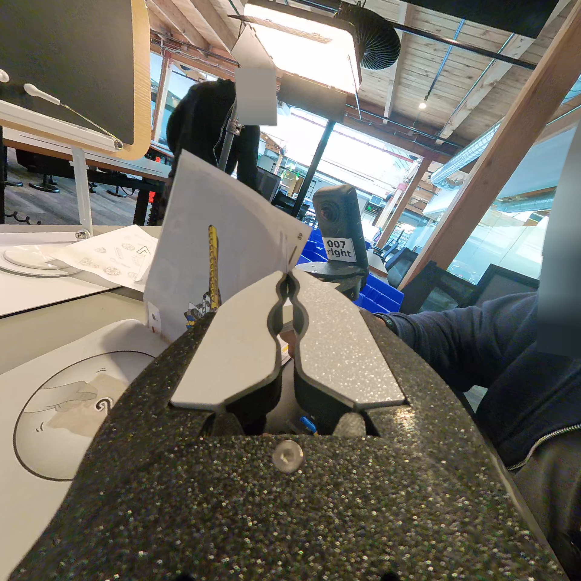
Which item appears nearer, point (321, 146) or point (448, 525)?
point (448, 525)

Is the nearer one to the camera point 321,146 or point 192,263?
point 192,263

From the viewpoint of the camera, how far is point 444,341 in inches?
15.36

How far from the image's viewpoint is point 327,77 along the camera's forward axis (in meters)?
0.664

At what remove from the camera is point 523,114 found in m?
1.378

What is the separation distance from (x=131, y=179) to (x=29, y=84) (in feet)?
5.970

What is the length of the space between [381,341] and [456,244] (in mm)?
1902

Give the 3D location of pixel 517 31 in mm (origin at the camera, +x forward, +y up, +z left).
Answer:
(1454, 1543, -1355)

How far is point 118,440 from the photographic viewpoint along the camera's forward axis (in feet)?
0.184

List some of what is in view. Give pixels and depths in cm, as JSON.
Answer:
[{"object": "person", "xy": [201, 126], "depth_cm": 105.9}, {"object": "loose printed sheet", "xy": [110, 257], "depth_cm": 34.5}]

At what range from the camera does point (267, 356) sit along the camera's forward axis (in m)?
0.077

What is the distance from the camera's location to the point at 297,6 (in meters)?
3.173

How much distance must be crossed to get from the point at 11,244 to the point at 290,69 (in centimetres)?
79.1

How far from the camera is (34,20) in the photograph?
0.821ft

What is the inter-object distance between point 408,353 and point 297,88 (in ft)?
3.014

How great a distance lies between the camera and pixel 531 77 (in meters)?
1.424

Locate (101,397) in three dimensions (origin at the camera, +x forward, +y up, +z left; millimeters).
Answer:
(165, -73, 128)

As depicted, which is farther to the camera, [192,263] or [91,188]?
[91,188]
